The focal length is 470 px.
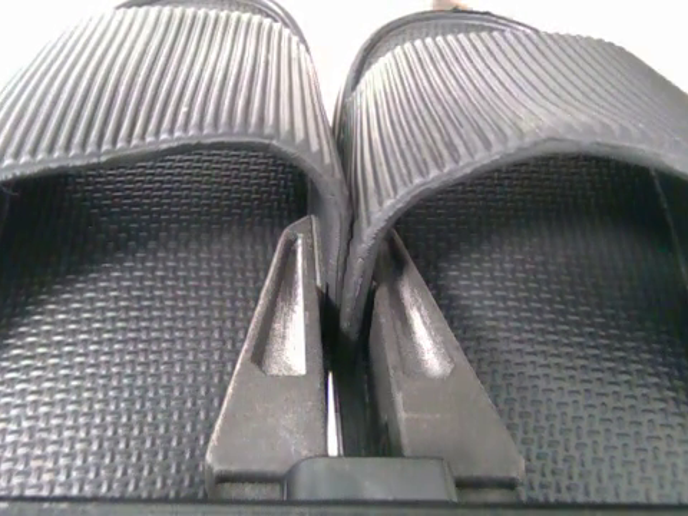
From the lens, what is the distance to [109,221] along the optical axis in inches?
4.62

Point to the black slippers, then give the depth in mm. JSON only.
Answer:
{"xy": [135, 215], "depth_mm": 120}

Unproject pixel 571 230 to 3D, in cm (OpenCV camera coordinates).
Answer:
(6.3, -0.8, 13.5)

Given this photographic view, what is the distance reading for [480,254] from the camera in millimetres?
126

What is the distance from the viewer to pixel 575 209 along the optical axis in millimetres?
137

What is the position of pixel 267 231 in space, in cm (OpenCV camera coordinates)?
(-2.0, -0.7, 12.3)

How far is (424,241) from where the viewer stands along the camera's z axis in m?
0.125

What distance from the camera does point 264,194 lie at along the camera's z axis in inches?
4.89

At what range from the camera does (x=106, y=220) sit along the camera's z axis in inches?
4.63

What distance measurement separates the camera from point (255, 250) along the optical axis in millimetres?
120

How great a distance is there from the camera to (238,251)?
11.8 centimetres
